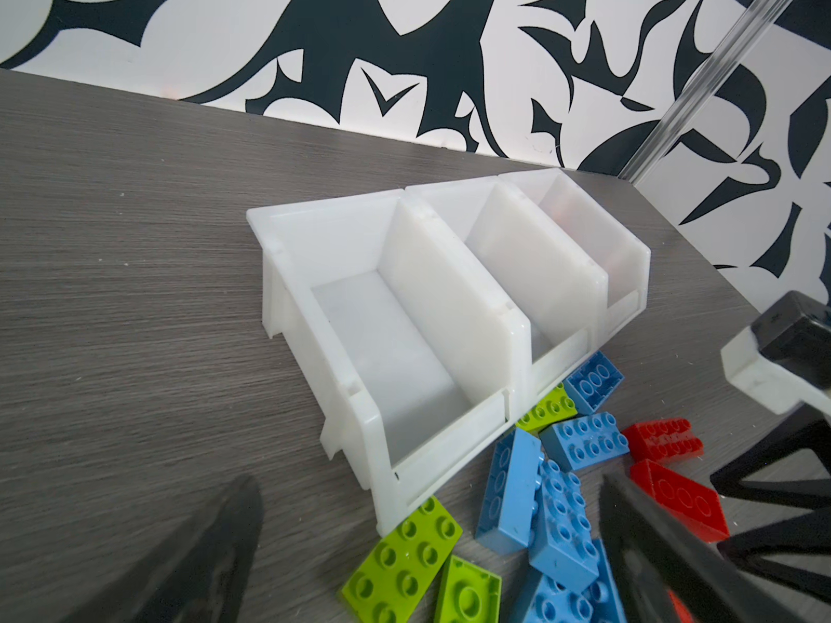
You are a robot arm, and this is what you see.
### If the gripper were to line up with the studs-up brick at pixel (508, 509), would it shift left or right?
right

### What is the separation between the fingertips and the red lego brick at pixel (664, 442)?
~29.7 cm

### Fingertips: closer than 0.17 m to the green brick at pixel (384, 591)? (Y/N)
Y

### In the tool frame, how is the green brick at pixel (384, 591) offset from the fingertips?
left by 1.9 cm, down by 10.7 cm, forward by 3.0 cm

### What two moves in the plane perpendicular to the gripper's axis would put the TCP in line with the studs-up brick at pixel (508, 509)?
right by 5.0 cm, down by 10.7 cm

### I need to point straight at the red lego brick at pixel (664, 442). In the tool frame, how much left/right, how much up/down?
right by 20.7 cm, down by 15.1 cm

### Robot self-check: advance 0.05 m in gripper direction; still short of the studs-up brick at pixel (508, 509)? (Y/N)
Y

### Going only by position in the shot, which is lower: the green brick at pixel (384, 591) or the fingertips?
the green brick at pixel (384, 591)

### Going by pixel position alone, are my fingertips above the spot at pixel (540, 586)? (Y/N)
Y

